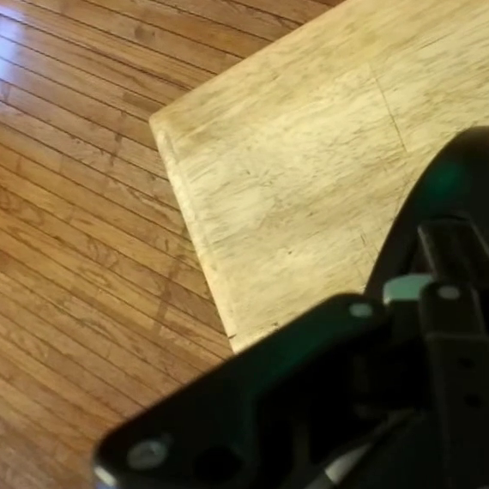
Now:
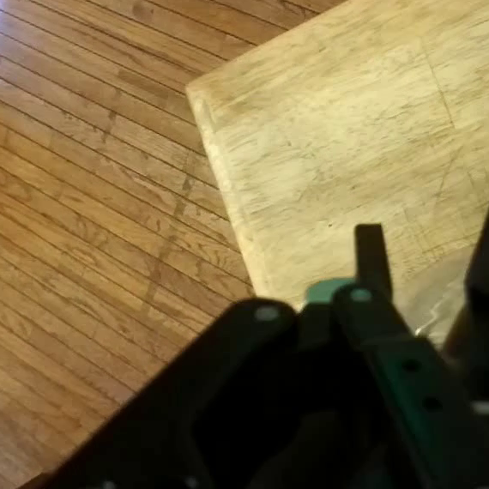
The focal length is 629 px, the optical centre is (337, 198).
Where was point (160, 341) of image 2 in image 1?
[173, 359]
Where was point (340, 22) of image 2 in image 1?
[291, 49]
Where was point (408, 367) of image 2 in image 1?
on the gripper
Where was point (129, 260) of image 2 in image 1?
[139, 280]
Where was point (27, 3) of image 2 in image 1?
[34, 32]
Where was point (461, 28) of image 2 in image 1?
[409, 51]
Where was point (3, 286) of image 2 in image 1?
[20, 309]
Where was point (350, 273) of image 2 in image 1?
[311, 300]
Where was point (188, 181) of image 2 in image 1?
hidden
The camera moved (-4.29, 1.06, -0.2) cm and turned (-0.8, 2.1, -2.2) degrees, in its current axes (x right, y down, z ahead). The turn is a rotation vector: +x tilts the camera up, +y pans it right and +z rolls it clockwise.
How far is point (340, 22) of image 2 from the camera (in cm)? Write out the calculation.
Same point in image 1: (291, 49)
Lens distortion: small
Without the rotation = (291, 49) rotated by (0.8, -2.1, 2.2) degrees = (274, 37)
Shift in x = 274 − 340 = -66 px
Pixels from centre = 274 − 337 = -63 px
Depth = (focal length × move right − pixels from centre × move ahead) ÷ shift = (629 × (-4.29) − (-63) × (-0.2)) ÷ (-66) = (-2698.41 − 12.6) ÷ (-66) = -2711.01 ÷ (-66) = 41.1 cm
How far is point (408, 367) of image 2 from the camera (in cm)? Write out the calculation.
Same point in image 1: it moves with the camera, so can't triangulate
Depth ≈ 9.6 cm
